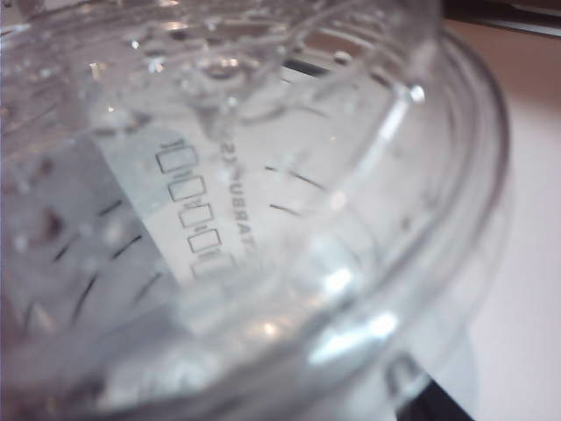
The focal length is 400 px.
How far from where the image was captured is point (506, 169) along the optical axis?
0.673 ft

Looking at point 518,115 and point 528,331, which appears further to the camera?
point 518,115

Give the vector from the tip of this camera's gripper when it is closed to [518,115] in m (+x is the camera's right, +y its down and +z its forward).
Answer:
(0.147, -0.093, 0.143)

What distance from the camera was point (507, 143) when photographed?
0.220m

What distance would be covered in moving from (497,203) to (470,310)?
2.40 inches

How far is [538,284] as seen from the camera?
0.506 ft

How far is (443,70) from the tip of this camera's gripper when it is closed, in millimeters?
267

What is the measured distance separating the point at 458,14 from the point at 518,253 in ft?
0.919

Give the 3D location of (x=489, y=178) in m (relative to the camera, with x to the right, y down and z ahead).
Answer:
(0.104, -0.016, 0.205)

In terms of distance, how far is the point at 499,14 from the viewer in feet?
1.142

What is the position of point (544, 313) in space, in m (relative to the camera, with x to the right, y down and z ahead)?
(0.094, 0.038, 0.145)

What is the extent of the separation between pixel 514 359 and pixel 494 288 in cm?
2.8

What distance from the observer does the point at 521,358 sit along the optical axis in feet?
0.441

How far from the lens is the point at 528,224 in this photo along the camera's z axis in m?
0.177

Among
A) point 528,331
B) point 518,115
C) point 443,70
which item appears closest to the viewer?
point 528,331

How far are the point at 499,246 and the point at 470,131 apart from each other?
0.090 metres

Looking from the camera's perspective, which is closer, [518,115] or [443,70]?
[518,115]

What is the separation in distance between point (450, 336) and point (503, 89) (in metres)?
0.182

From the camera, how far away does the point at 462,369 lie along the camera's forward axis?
0.439ft

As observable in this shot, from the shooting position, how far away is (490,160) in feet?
0.701

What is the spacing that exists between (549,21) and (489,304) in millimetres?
291

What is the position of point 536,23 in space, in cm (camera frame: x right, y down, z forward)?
(20.7, -15.3, 32.7)

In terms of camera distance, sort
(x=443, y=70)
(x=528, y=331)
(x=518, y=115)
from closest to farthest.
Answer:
(x=528, y=331)
(x=518, y=115)
(x=443, y=70)

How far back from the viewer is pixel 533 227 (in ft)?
0.575
